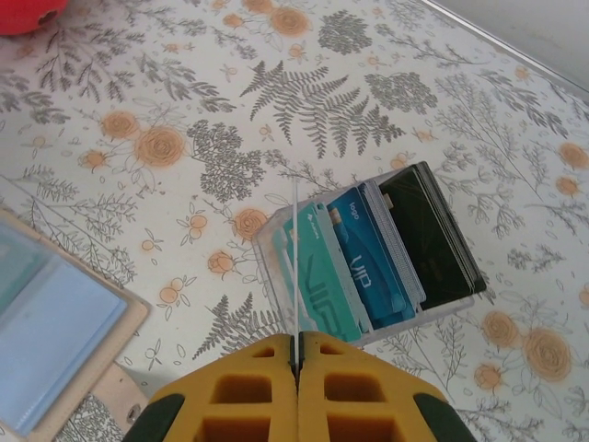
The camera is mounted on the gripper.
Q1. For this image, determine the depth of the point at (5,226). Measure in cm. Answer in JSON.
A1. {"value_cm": 27.2}

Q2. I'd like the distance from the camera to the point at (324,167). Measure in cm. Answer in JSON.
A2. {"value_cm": 32.2}

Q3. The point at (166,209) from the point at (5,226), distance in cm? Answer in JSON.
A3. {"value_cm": 11.8}

